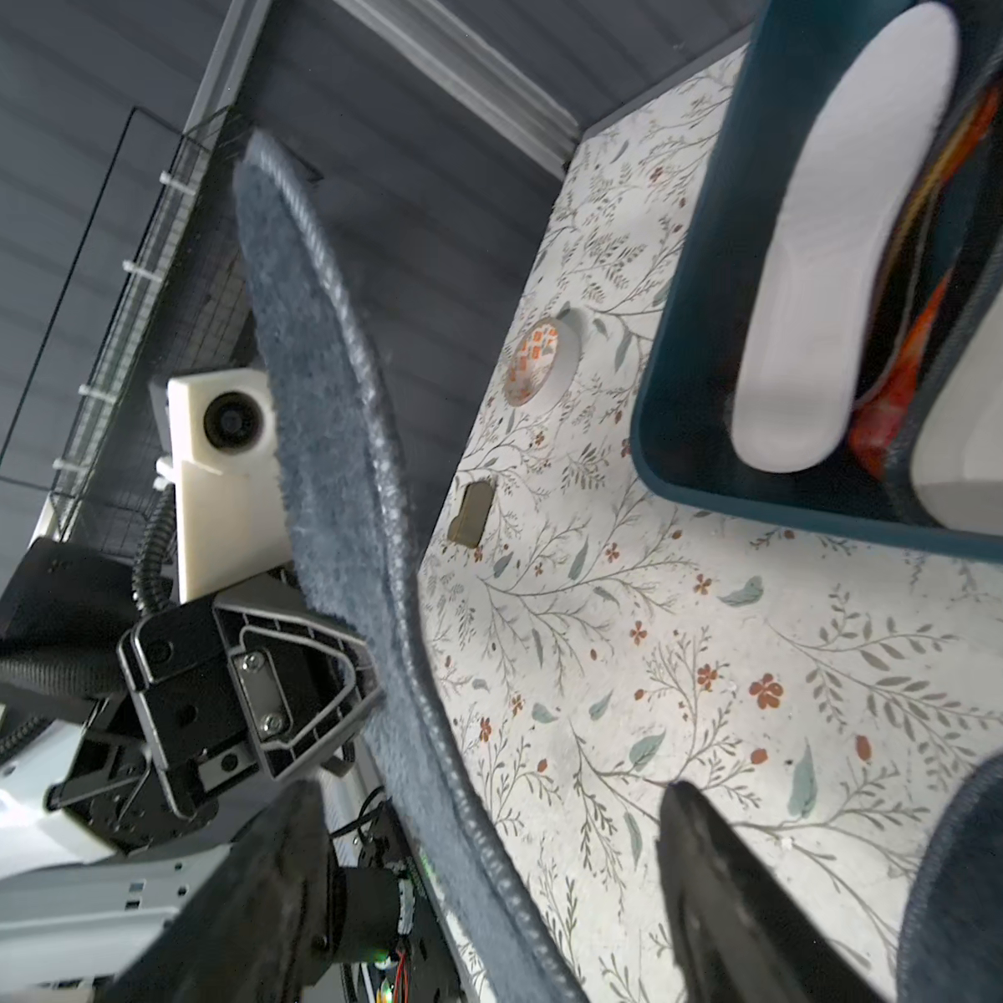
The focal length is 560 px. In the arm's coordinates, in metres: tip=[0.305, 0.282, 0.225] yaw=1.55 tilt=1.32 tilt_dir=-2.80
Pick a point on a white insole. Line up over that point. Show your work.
White insole: at (873, 130)
Going straight down, the gripper lands at: (997, 897)
Error right in the image ~ 0.100 m (as if seen from straight overhead; perspective puts the point's pixel left of the landing spot)
Error up in the image ~ 0.275 m
Image right, in the arm's axes = (cos(yaw), sin(yaw)) = (cos(1.55), sin(1.55)) = (0.021, 1.000)
Image up, in the arm's axes = (-sin(yaw), cos(yaw)) = (-1.000, 0.021)
Move = error right * image right + error up * image up = 0.100 * (0.021, 1.000) + 0.275 * (-1.000, 0.021) = (-0.273, 0.106) m
Target = tip + move = (0.305, 0.282) + (-0.273, 0.106) = (0.032, 0.388) m
Distance to move = sqrt((-0.273)**2 + 0.106**2) = 0.293 m
Lined up already (within 0.02 m)? 0.293 >= 0.02, so no
